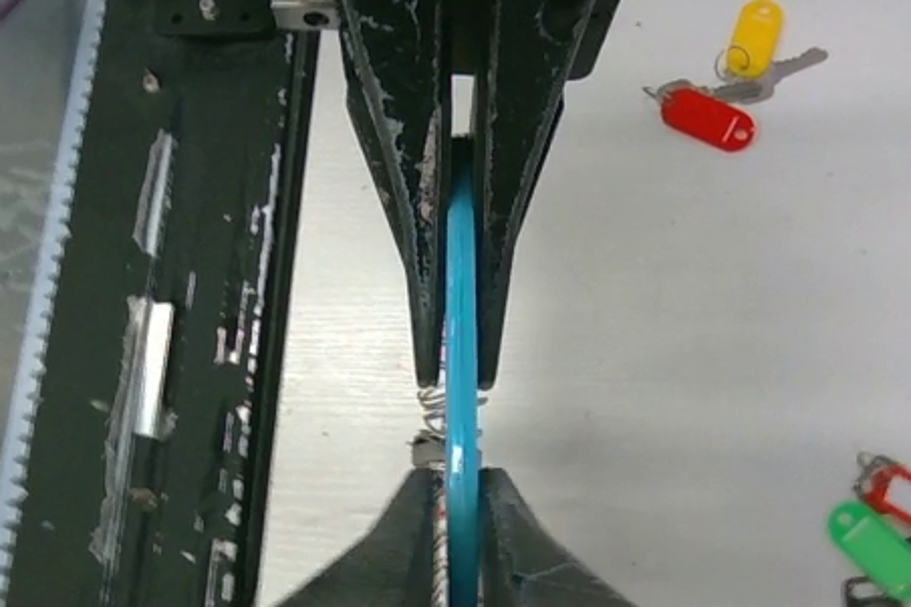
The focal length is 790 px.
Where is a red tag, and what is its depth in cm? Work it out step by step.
Position in the image: (692, 113)
Edges: (662, 99), (752, 139)
Size in pixels = sqrt((752 - 662)**2 + (139 - 99)**2) = 98 px
True size ~ 5.0 cm
Depth = focal length * true size / size in pixels = 790 * 5.0 / 98 = 40.3 cm
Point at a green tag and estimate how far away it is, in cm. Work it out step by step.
Position in the image: (861, 533)
Edges: (862, 570), (897, 534)
Size in pixels = sqrt((897 - 862)**2 + (570 - 534)**2) = 50 px
True size ~ 2.2 cm
Depth = focal length * true size / size in pixels = 790 * 2.2 / 50 = 34.8 cm
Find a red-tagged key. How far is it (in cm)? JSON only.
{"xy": [897, 493], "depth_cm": 34.3}
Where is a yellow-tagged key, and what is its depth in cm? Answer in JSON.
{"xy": [754, 43], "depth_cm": 40.3}
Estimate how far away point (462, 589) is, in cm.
12.5
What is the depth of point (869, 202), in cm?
38.1
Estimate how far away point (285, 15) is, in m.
0.181
